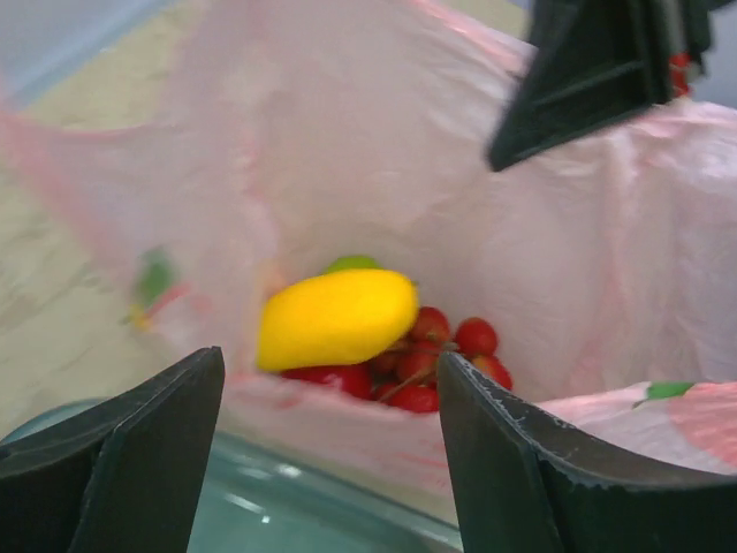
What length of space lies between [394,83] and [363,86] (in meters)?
0.017

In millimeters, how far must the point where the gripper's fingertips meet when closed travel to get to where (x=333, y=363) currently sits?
179

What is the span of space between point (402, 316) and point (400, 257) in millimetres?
70

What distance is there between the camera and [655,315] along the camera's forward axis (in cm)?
25.7

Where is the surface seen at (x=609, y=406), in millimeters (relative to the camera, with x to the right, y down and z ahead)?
(87, 47, 179)

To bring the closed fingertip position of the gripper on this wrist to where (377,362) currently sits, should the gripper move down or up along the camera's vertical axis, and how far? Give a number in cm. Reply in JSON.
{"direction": "down", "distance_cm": 3.9}

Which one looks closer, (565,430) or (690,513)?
(690,513)

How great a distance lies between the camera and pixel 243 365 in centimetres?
30.8

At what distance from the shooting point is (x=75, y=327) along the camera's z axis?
411mm

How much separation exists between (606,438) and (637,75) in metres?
0.167

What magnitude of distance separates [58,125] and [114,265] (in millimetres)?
177

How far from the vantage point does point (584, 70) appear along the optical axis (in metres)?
0.237

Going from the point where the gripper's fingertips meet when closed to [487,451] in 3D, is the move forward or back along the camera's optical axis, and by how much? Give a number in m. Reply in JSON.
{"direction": "back", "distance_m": 0.052}

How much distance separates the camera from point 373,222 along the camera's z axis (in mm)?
359

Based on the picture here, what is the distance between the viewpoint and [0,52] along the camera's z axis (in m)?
0.479

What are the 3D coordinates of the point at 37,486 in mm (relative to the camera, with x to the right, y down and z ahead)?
(-41, 26, 59)

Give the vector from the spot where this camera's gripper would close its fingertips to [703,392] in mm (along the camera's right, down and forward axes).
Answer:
(132, 16, 31)

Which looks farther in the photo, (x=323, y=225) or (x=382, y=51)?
(x=323, y=225)

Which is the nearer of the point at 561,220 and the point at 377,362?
the point at 561,220

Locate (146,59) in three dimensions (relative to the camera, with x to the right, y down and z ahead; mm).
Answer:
(-249, -244, 547)

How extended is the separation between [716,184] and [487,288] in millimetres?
158

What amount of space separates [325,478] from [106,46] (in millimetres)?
526

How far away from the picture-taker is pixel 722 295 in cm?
23.0

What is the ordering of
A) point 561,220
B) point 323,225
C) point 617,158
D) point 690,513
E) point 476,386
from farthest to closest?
point 323,225 > point 561,220 > point 617,158 > point 476,386 > point 690,513

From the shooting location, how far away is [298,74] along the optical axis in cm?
25.8

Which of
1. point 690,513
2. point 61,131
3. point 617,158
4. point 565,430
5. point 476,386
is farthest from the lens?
point 61,131

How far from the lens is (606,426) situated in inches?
7.23
